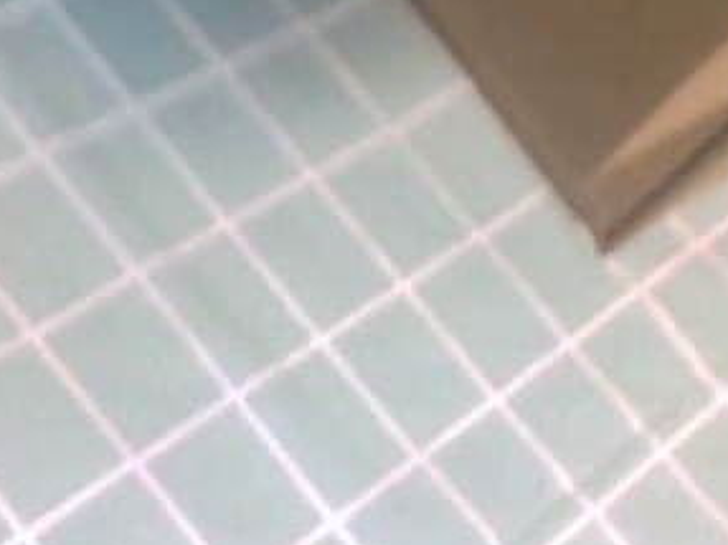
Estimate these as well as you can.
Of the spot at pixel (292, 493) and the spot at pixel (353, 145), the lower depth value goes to the spot at pixel (292, 493).
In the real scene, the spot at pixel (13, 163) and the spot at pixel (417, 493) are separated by 15.7 cm, point to point.
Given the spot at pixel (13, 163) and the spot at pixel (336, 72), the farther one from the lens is the spot at pixel (336, 72).
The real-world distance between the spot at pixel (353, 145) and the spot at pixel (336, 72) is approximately 3.0 cm.
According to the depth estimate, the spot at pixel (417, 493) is 46.1 cm from the camera.
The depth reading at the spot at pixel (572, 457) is 49.3 cm.
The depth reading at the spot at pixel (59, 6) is 49.7 cm.
